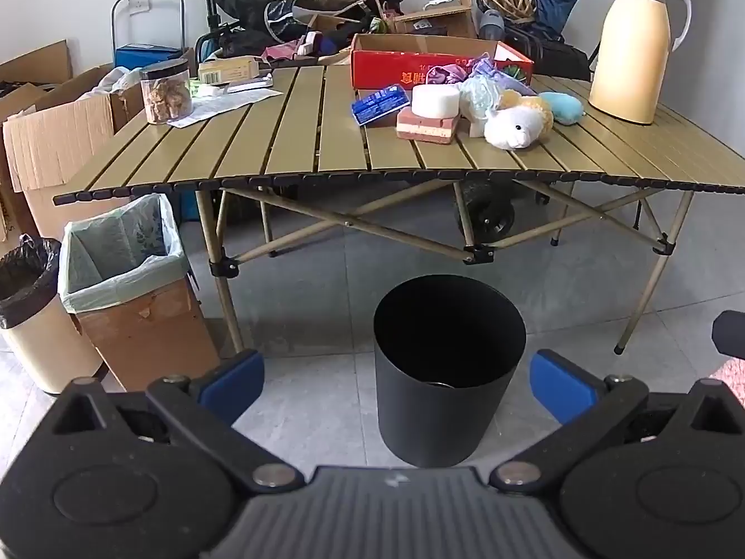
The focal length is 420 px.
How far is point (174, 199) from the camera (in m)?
1.13
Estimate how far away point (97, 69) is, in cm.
112.6
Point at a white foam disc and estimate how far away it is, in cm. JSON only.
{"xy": [436, 100], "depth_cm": 48.7}
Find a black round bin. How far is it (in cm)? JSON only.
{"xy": [436, 426], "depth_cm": 55.1}
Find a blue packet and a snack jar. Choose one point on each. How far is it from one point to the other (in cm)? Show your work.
Blue packet: at (380, 104), depth ≈ 53.2 cm
Snack jar: at (166, 93), depth ≈ 56.0 cm
Gap across the image ≈ 35.3 cm
Depth gap = 56.0 - 53.2 = 2.8 cm
Straight-line distance = sqrt(gap across the image^2 + depth gap^2) = sqrt(35.3^2 + 2.8^2) = 35.4 cm
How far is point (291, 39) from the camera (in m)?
1.15
